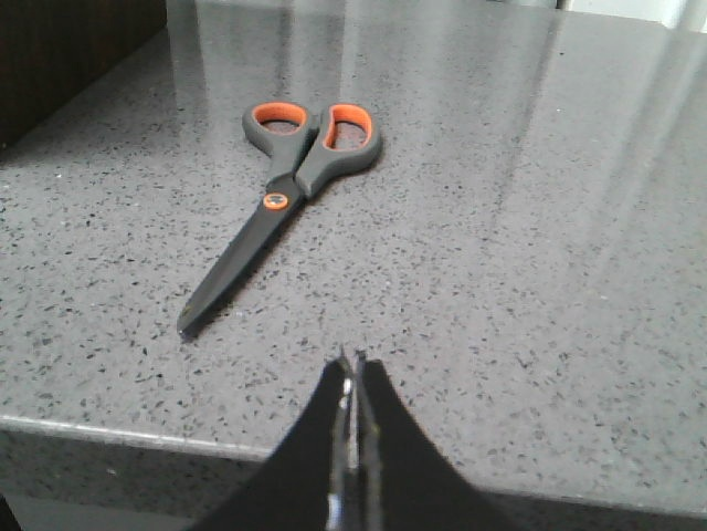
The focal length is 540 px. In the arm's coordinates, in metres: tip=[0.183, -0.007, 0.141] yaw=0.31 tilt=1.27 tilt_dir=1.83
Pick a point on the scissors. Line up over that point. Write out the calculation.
Scissors: at (282, 199)
Where the gripper would land: (342, 503)
Error right in the image: about -0.028 m
Error up in the image: about 0.132 m
Image right, in the arm's axes = (cos(yaw), sin(yaw)) = (cos(0.31), sin(0.31)) = (0.952, 0.305)
Image up, in the arm's axes = (-sin(yaw), cos(yaw)) = (-0.305, 0.952)
Move = error right * image right + error up * image up = -0.028 * (0.952, 0.305) + 0.132 * (-0.305, 0.952) = (-0.067, 0.117) m
Target = tip + move = (0.183, -0.007) + (-0.067, 0.117) = (0.116, 0.110) m
Distance to move = sqrt((-0.067)^2 + 0.117^2) = 0.135 m
Lined up before the move (within 0.02 m)? 0.135 >= 0.02, so no
